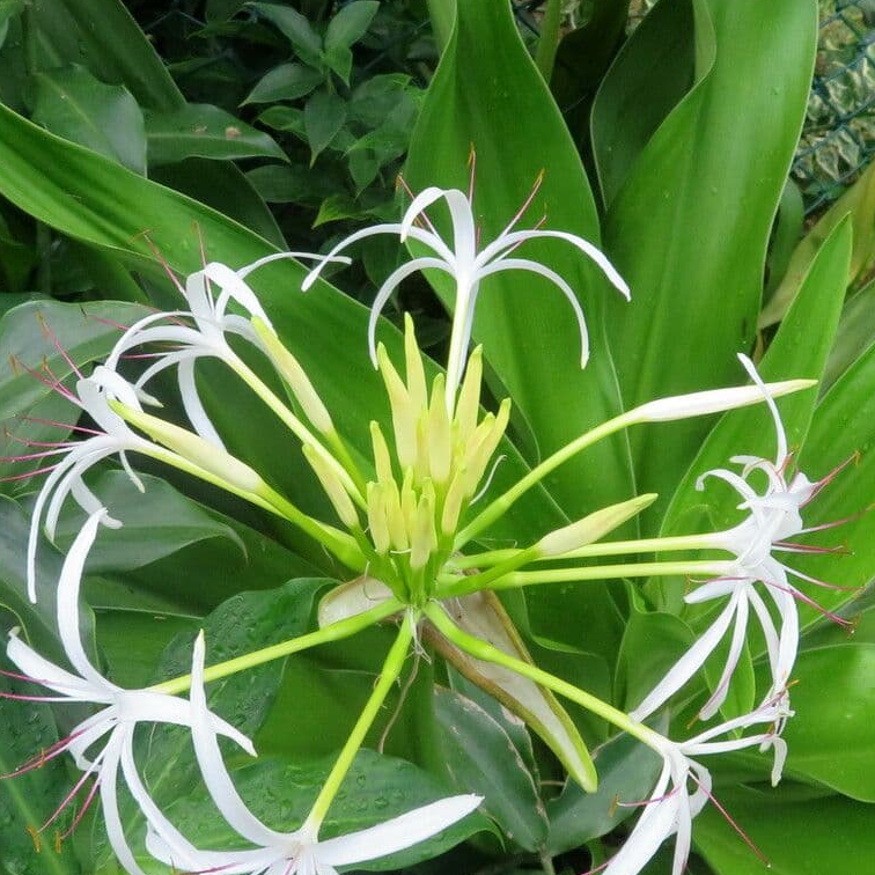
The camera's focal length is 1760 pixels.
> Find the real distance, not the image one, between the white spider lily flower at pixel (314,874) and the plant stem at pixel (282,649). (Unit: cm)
I get 8cm.
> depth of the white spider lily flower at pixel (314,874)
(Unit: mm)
Close to 514mm.
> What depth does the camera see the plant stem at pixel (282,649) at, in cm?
It's about 56cm away.
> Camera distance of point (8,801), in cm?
It's about 68cm away.
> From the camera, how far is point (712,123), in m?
The depth is 0.95m.
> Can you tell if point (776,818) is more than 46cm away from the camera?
yep
